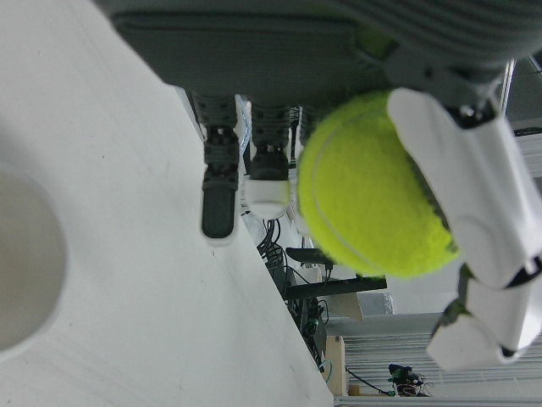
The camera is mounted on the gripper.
viewer distance to point (27, 271): 28.5 cm
point (249, 36) z distance from camera: 8.4 cm
point (421, 44) depth: 6.7 cm
lens-to-point (474, 94) distance: 7.2 cm
sensor-to-point (427, 221) distance: 10.2 cm
depth reading for point (275, 185): 17.7 cm
point (235, 296) distance from viewpoint: 70.6 cm
3D distance between point (427, 221) and point (27, 271): 28.9 cm
